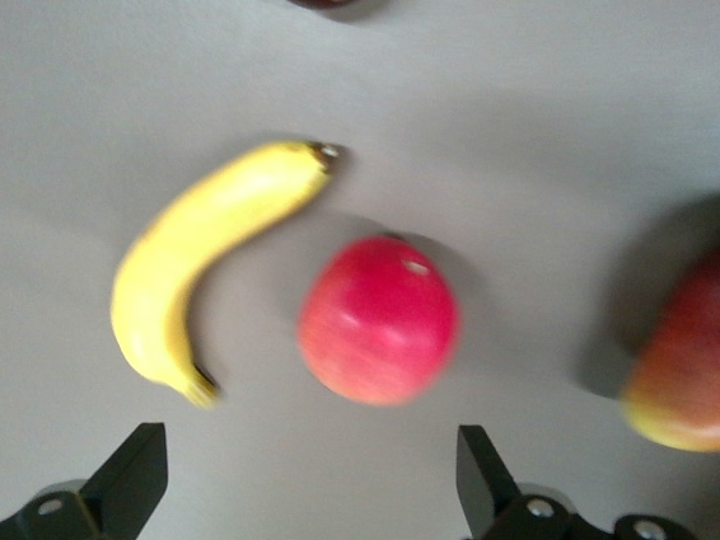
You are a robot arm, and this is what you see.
[request] Suppose the image is a map with north at the bottom. Is the banana north of the apple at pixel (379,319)?
[reply] no
[request] If you cropped rows off the top of the photo one at a time, which of the banana or the apple would disappear first?
[reply] the banana
